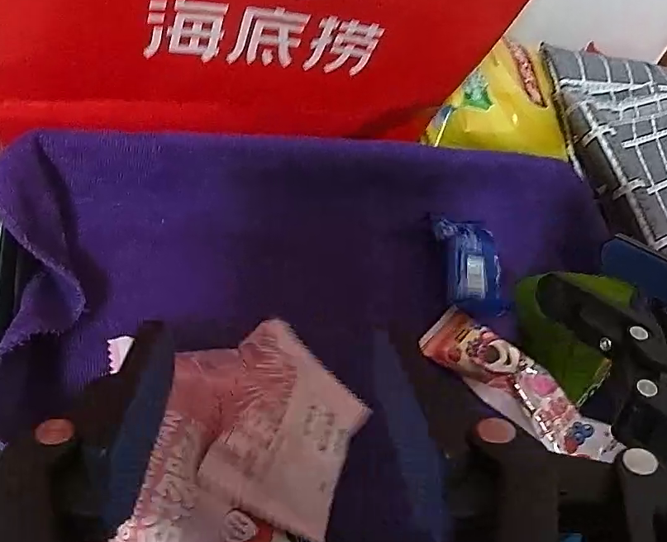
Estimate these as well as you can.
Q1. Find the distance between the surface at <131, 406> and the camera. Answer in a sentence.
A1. Seen from the camera, the surface at <131, 406> lies at a depth of 8.4 centimeters.

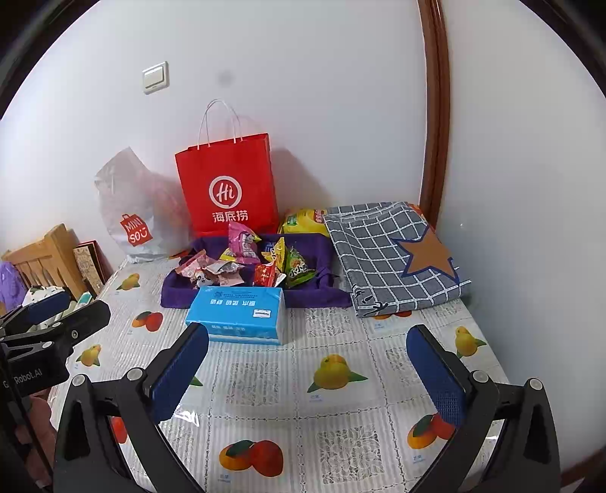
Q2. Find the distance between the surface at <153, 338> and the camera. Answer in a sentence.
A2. Seen from the camera, the surface at <153, 338> lies at a depth of 35.9 centimeters.

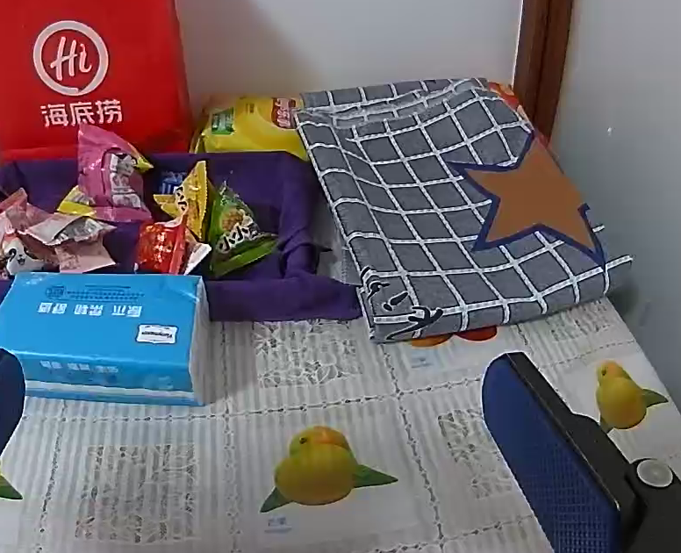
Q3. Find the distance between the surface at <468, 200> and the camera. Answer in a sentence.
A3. Seen from the camera, the surface at <468, 200> lies at a depth of 53.9 centimeters.

